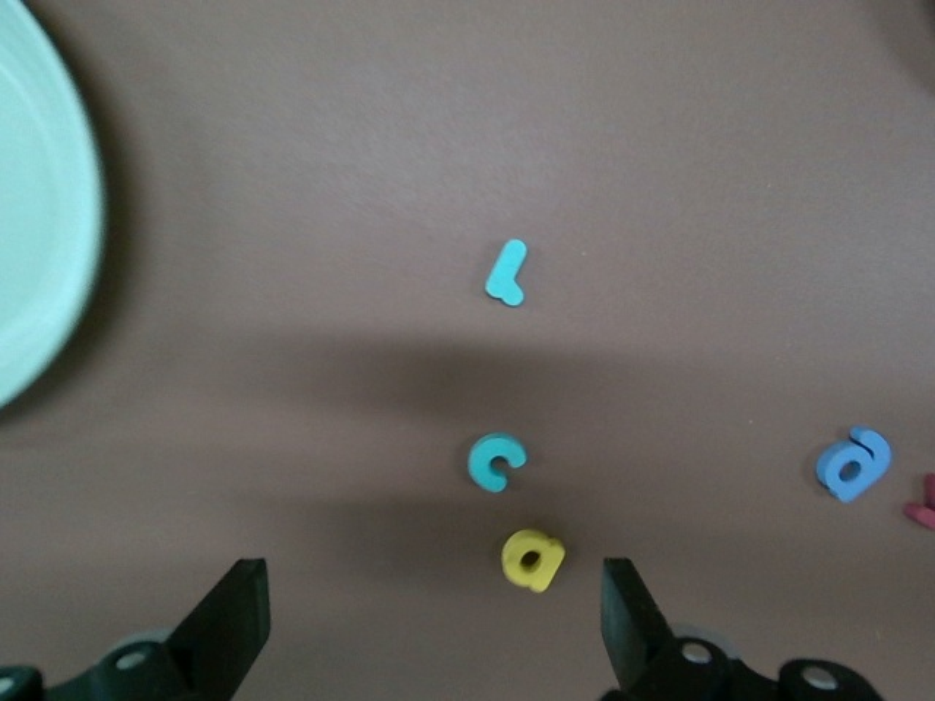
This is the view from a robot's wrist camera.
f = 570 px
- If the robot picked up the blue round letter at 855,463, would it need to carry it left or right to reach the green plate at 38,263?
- Left.
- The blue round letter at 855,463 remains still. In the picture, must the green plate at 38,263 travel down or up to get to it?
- Down.
